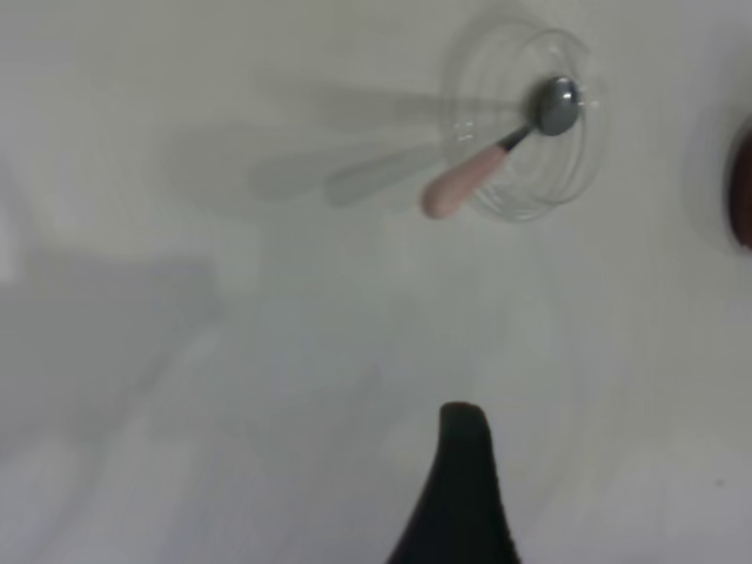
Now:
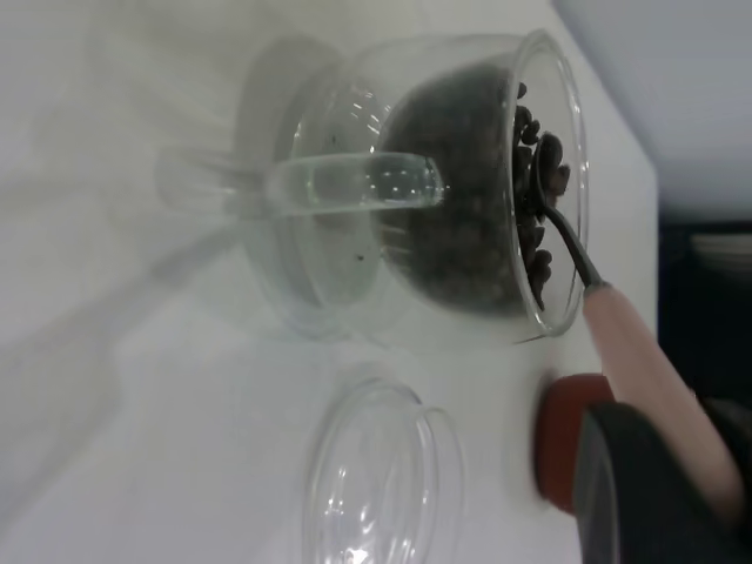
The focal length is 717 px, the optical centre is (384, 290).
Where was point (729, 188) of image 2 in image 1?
out of view
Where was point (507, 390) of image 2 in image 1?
[697, 111]
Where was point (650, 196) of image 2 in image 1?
out of view
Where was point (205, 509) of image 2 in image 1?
[355, 60]
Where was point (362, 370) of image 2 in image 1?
[510, 15]
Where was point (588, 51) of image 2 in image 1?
out of view
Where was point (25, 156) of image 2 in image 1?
out of view
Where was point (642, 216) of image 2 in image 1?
out of view
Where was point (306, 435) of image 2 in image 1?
[448, 46]
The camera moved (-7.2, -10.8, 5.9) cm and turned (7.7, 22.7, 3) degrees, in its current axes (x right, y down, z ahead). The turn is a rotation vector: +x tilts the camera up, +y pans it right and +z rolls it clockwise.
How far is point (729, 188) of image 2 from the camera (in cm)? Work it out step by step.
Same point in image 1: out of view, so can't triangulate
Depth by eye ≈ 105.5 cm
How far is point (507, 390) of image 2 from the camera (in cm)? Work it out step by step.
Same point in image 1: (697, 111)
Lens distortion: small
Without the rotation = (697, 111) rotated by (-7.7, -22.7, -3) degrees = (385, 215)
Disparity in y = 215 - 390 = -175 px
Pixels from centre = 215 - 290 = -75 px
Depth = (focal length * move down - pixels from centre * move ahead) / disparity = (717 * (-10.8) - (-75) * 5.9) / (-175) = (-7743.6 - (-442.5)) / (-175) = -7301.1 / (-175) = 41.7 cm
